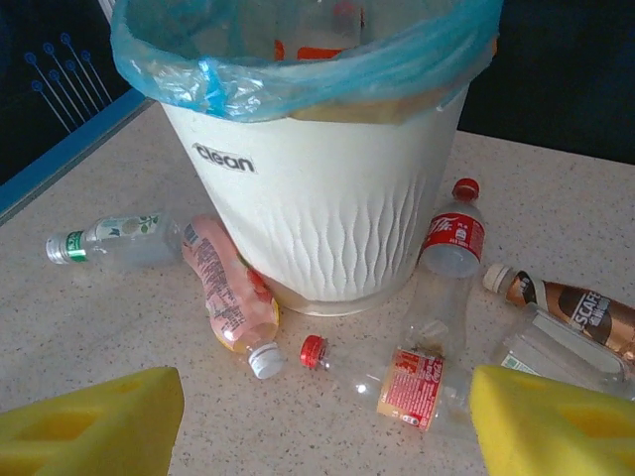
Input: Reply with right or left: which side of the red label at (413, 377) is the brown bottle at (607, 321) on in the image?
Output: right
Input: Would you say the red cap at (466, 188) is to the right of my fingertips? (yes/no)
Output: yes
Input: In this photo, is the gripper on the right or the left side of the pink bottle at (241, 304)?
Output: right
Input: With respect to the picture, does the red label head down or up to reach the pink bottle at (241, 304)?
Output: up
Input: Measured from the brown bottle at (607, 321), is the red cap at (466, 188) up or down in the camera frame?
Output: up
